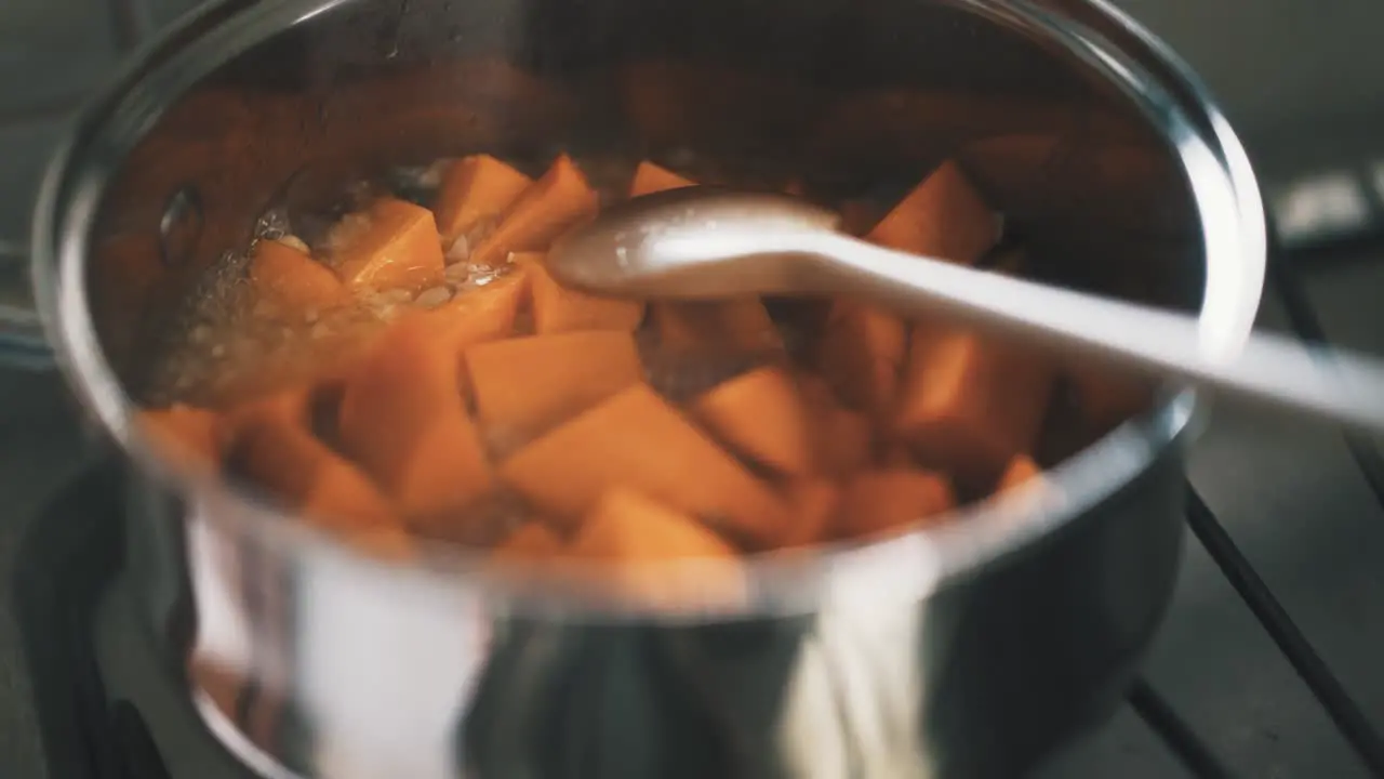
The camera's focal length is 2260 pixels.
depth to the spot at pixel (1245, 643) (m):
0.413
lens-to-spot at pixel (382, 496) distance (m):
0.397
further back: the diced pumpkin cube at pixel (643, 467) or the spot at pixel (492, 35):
spot at pixel (492, 35)
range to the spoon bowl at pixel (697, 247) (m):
0.422
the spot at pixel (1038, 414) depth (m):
0.423
